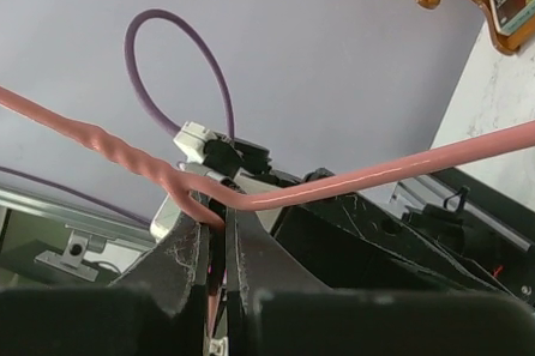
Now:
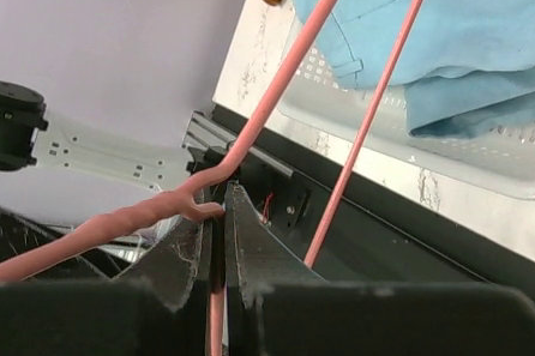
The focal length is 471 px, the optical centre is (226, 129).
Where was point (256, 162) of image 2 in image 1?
[482, 228]
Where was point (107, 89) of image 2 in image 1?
[320, 136]
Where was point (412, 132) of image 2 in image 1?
out of view
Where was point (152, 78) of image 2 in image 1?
[366, 127]
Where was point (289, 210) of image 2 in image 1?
[525, 290]
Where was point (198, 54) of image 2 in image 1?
[415, 104]
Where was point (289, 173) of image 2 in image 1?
[525, 246]
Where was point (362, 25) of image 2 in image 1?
out of view
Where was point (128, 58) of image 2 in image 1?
[343, 106]
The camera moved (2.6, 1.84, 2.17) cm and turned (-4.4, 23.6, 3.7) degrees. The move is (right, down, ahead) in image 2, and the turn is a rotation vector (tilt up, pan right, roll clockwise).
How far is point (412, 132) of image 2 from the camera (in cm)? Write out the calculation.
Match in image 1: out of view, so can't triangulate
Estimated depth ≈ 44.9 cm
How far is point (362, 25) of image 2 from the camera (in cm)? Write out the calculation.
Match in image 1: out of view, so can't triangulate
Estimated depth ≈ 52.2 cm
